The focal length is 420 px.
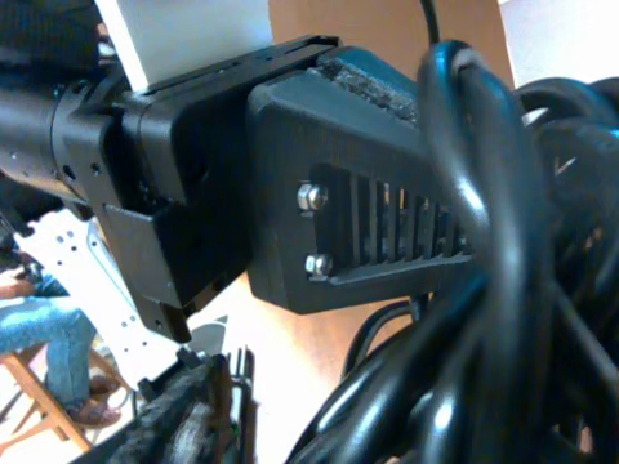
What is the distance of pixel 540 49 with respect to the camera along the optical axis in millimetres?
827

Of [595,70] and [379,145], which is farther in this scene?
[595,70]

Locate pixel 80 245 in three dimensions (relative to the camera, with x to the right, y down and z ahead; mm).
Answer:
(-224, 13, 430)

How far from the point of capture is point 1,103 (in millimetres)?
153

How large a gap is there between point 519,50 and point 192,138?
103.8 cm

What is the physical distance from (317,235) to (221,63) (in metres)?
0.054

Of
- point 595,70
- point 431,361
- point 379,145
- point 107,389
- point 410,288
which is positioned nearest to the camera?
point 431,361

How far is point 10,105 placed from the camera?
0.494 ft

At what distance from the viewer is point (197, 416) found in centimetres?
7.1

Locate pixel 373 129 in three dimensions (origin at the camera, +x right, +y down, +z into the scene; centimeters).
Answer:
(1.4, -2.2, 9.1)

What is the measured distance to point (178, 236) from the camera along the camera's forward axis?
9.6cm

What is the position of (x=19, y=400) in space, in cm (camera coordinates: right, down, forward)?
(-177.4, 103.8, 272.3)

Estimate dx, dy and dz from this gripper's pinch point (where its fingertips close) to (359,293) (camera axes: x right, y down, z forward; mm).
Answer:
(6, -18, 20)

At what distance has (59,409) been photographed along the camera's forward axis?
5.559ft

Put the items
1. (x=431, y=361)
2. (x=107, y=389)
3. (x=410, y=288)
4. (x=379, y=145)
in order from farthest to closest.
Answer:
(x=107, y=389), (x=410, y=288), (x=379, y=145), (x=431, y=361)

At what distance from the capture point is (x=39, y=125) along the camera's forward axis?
0.143 meters

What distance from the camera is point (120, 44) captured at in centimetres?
9.9

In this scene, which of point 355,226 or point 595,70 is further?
point 595,70

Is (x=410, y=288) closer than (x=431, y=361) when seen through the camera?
No

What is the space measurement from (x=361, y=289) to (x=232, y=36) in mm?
79

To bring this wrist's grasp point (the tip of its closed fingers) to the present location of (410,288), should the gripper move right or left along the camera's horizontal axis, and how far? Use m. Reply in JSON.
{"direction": "right", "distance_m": 0.019}

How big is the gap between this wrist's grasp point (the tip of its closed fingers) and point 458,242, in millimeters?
46

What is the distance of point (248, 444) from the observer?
56.3 centimetres

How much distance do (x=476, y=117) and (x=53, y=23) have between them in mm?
134

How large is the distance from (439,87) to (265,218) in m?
0.053

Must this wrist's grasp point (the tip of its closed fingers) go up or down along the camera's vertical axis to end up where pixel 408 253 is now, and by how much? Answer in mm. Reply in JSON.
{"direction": "up", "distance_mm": 29}

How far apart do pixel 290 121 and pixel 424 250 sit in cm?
4.8
